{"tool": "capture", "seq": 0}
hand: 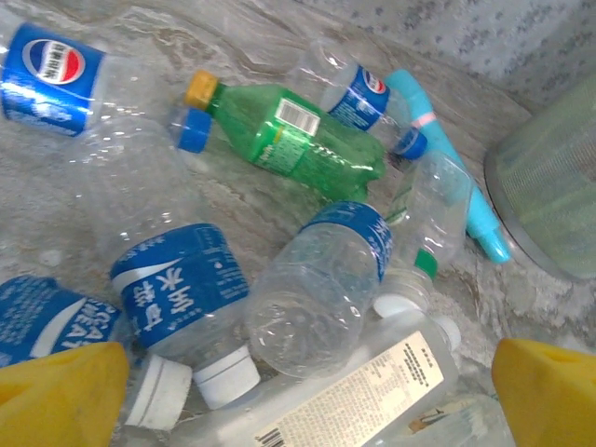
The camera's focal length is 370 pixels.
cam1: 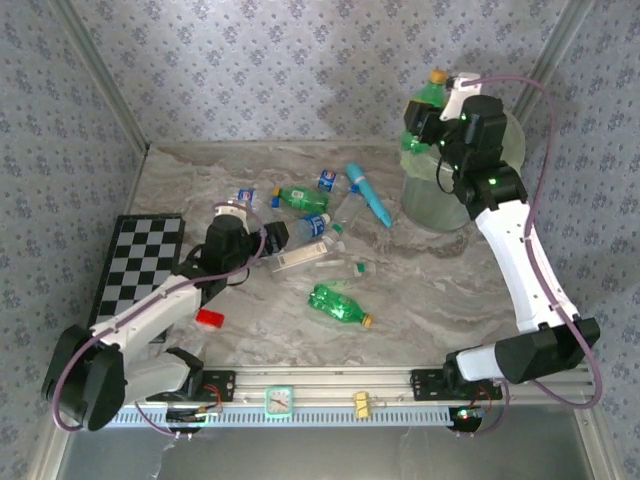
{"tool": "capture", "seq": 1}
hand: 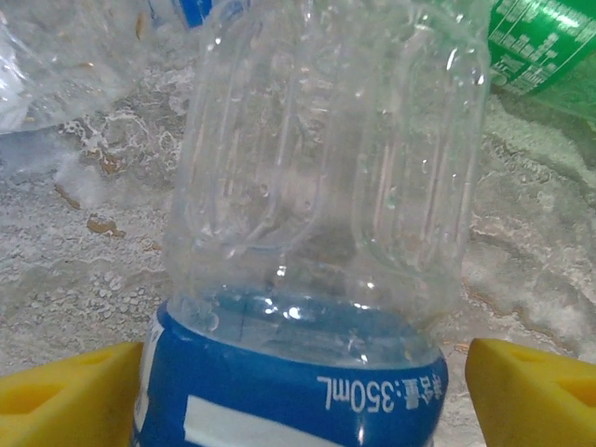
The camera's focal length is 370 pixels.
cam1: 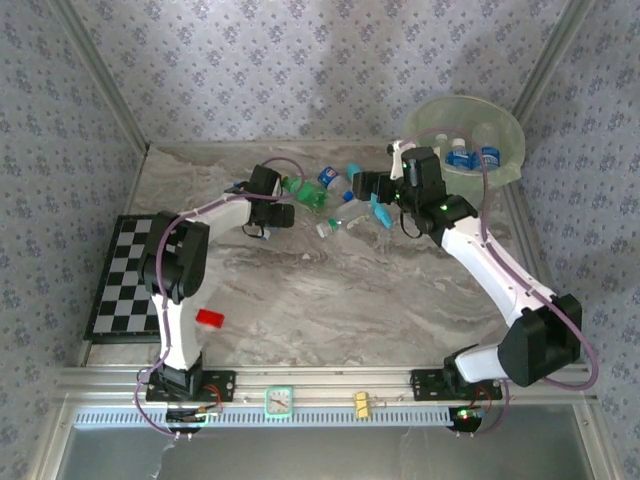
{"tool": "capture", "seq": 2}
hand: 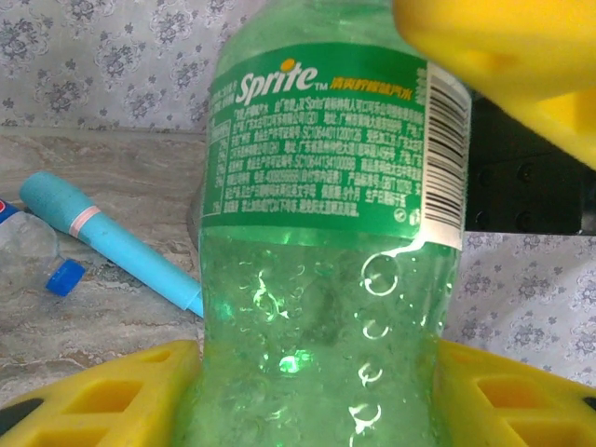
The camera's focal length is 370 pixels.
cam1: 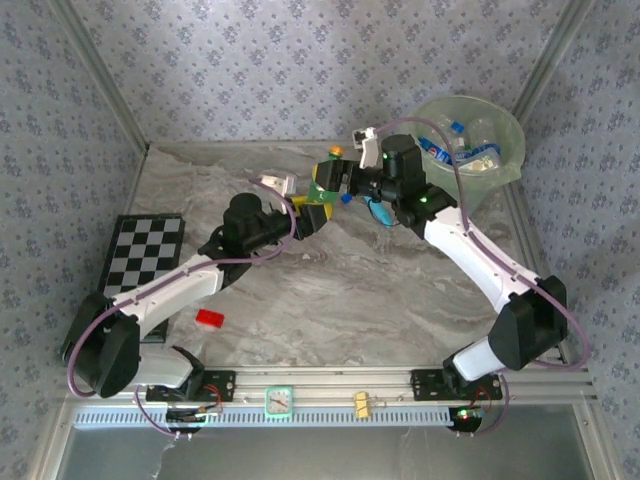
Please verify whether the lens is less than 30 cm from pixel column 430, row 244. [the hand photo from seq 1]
Yes.
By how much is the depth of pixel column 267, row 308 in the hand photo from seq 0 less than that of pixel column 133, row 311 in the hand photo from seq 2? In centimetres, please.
17.9 cm.
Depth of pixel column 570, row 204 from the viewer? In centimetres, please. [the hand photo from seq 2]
10.2 cm.
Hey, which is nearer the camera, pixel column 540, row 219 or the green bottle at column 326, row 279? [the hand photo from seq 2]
The green bottle at column 326, row 279.
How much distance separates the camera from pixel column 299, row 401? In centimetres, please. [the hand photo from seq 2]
5.7 cm.
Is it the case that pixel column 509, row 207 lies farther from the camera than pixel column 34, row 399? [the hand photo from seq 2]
Yes.
